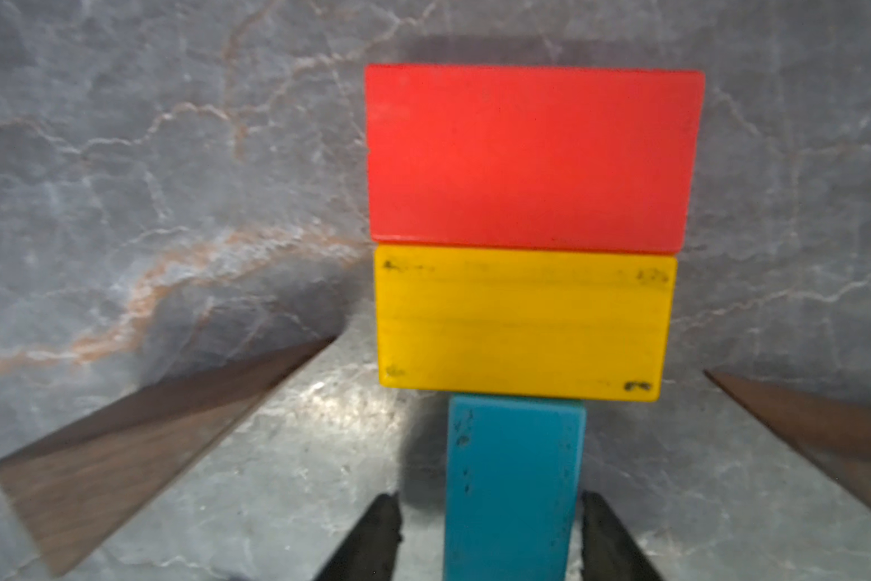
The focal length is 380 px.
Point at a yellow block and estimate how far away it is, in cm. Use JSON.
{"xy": [523, 321], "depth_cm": 7.6}
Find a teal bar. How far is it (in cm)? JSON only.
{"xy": [511, 502], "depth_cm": 8.4}
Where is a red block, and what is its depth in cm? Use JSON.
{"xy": [531, 158], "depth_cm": 7.0}
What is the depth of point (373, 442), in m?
0.10
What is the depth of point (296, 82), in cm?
8.1
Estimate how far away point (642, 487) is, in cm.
9.9
